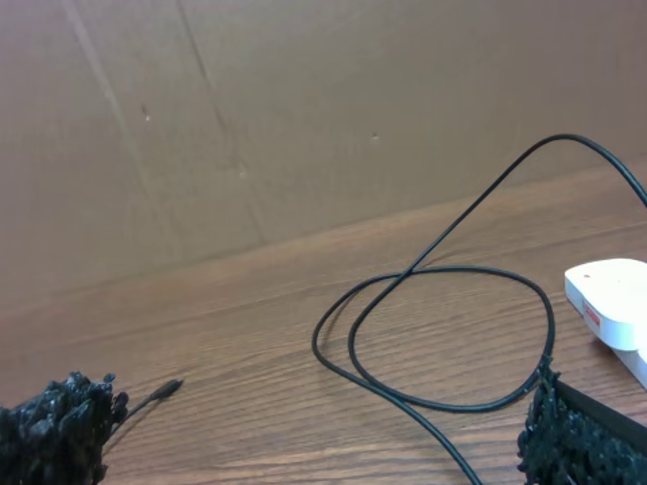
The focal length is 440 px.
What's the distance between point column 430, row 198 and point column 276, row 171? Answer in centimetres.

22 cm

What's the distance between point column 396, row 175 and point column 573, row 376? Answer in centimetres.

36 cm

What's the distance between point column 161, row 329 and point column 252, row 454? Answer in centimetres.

25 cm

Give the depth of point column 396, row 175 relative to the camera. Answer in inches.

24 in

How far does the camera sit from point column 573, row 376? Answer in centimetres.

30 cm

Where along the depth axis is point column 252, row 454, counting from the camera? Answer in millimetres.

321 mm

